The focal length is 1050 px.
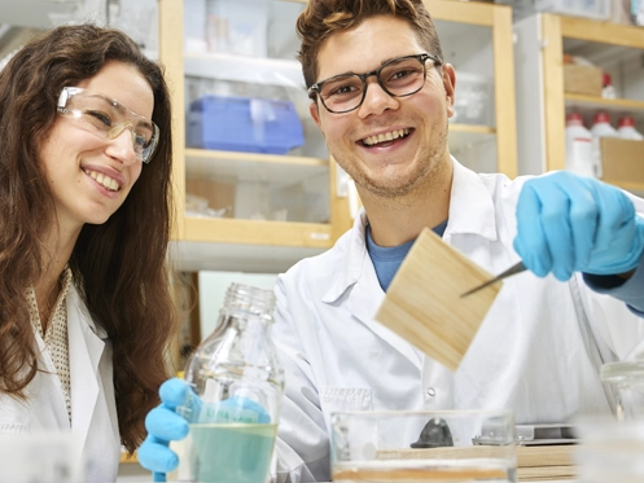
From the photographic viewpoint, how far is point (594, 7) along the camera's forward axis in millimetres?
3926

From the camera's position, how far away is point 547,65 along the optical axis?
3.83 m

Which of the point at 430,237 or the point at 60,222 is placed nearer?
the point at 430,237

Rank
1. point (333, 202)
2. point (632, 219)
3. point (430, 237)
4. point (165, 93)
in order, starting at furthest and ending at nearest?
point (333, 202)
point (165, 93)
point (632, 219)
point (430, 237)

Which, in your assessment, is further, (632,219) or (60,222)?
(60,222)

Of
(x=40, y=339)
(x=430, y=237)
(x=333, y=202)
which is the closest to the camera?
(x=430, y=237)

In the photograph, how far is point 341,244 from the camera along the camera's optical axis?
2.15m

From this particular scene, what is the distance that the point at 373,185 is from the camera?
2031mm

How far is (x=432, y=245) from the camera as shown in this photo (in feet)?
3.37

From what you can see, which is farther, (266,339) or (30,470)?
(266,339)

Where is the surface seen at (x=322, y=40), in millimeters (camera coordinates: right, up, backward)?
(-2, 399, -2106)

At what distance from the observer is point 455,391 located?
1.85 metres

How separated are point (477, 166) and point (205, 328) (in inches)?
45.1

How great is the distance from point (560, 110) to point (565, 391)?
7.00ft

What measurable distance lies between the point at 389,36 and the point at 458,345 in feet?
3.59

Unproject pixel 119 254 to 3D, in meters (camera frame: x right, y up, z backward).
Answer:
(-0.39, -0.02, -1.99)

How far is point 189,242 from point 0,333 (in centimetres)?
170

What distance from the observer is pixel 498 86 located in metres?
3.81

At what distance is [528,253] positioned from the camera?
1.23 meters

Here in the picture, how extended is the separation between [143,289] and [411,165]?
559 mm

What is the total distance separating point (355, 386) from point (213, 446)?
836 millimetres

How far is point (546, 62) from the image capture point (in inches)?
151

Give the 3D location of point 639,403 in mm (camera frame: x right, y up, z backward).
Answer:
(316, -163, -1083)
